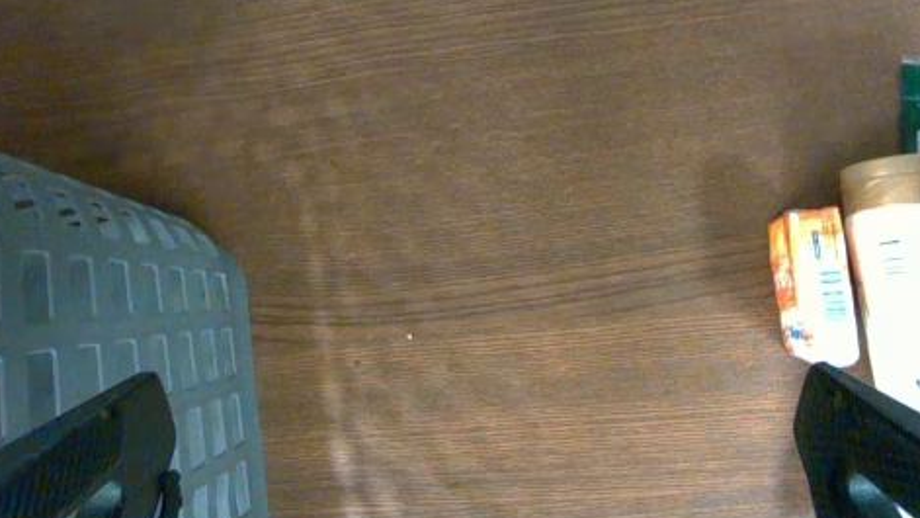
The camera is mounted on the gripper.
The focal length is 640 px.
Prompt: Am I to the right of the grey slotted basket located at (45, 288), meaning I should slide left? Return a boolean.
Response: True

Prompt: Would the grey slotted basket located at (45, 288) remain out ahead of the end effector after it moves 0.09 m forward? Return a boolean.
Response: True

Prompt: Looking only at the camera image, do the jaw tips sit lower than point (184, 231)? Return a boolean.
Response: True

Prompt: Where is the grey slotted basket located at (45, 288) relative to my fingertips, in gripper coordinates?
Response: Left by 0.158 m, down by 0.062 m, forward by 0.115 m

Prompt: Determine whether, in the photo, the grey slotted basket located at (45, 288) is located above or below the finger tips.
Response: Above

